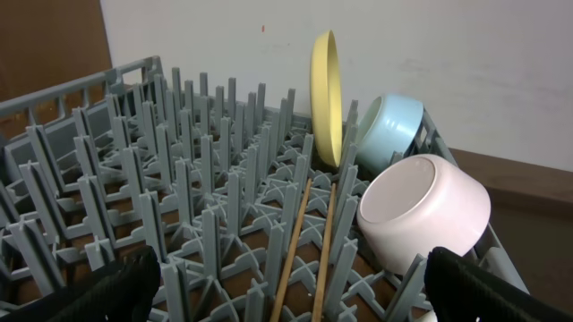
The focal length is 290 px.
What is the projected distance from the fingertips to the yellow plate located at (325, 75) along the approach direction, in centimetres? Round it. 26
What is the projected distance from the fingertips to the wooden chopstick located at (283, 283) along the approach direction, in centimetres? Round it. 11
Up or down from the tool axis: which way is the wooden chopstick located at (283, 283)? down
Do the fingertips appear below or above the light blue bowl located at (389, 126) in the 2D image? below
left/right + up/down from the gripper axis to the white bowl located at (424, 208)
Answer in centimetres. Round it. right 11, down 6
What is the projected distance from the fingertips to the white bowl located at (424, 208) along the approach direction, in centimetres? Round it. 11
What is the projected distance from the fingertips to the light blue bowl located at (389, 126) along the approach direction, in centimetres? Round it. 27
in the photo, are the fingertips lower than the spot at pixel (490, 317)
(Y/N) N
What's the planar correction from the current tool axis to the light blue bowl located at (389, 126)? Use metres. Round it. right 0.12, down 0.05
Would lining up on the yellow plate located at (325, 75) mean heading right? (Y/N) Y
